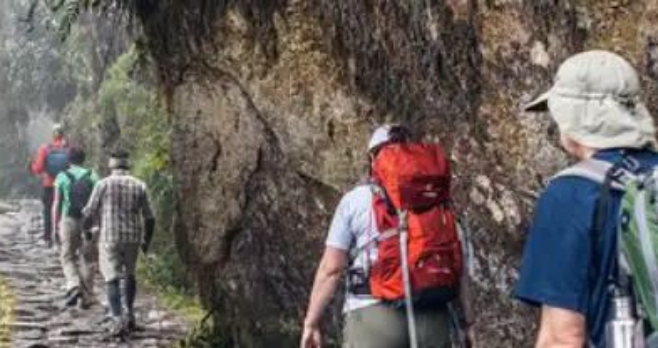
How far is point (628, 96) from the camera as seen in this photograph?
299cm

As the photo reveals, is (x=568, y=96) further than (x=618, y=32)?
No

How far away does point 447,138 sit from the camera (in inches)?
239

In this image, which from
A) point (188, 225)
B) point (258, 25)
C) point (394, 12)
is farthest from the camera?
point (188, 225)

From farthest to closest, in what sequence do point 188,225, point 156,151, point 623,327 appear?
point 156,151, point 188,225, point 623,327

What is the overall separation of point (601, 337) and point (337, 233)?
8.13 feet

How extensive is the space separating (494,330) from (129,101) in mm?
13261

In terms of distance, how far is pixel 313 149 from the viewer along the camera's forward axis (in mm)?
7379

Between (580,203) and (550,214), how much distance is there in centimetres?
8

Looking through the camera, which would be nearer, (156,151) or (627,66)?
(627,66)

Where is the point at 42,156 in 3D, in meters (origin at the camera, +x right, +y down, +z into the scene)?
(-4.38, -0.26, 16.71)

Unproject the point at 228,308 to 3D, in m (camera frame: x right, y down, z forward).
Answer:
(-0.82, 1.11, 8.83)

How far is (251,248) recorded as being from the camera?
8322 millimetres

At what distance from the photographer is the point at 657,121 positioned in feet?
16.1

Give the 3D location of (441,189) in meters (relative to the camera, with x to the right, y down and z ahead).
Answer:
(0.53, 0.08, 5.04)

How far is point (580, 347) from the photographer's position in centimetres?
271

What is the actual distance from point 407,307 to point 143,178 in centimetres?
1171

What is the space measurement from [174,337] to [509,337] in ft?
19.5

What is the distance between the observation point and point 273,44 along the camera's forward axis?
300 inches

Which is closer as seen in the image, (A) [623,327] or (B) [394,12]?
(A) [623,327]

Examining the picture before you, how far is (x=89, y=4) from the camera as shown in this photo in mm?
9475

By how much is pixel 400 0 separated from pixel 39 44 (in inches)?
934

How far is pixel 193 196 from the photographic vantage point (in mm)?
8978
